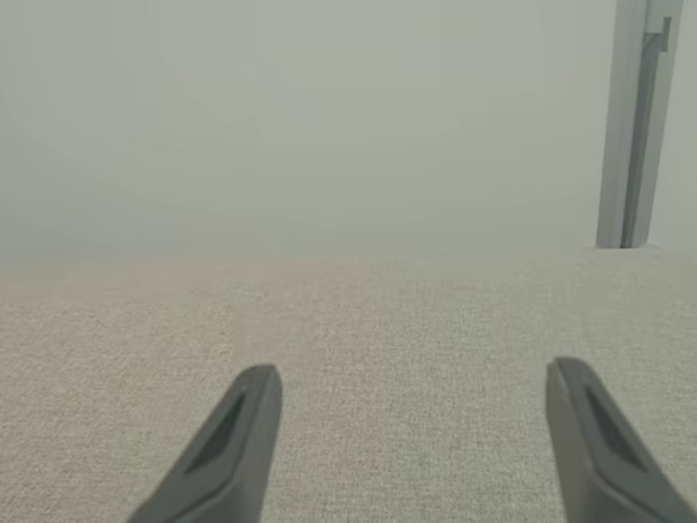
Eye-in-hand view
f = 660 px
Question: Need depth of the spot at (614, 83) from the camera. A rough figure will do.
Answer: Depth: 0.75m.

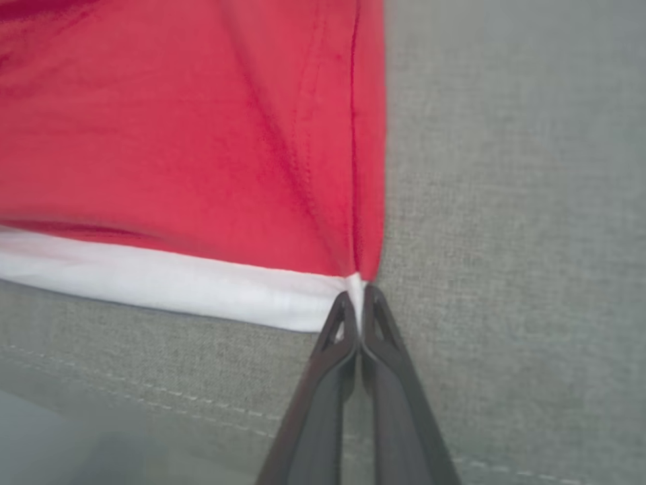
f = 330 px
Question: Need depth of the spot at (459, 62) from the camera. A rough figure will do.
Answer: Depth: 0.12m.

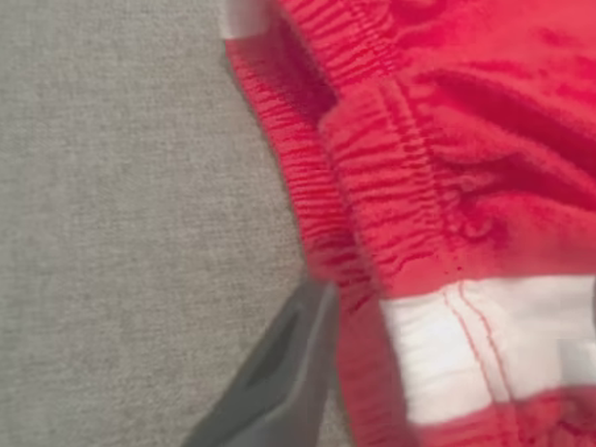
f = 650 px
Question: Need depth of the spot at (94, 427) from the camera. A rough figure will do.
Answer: Depth: 0.14m.

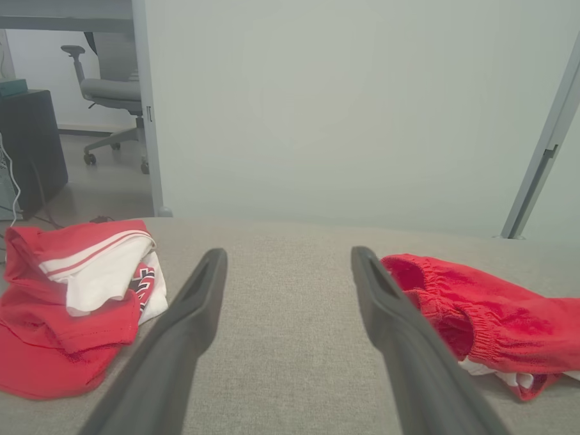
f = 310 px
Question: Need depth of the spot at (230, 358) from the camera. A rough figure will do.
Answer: Depth: 0.27m.

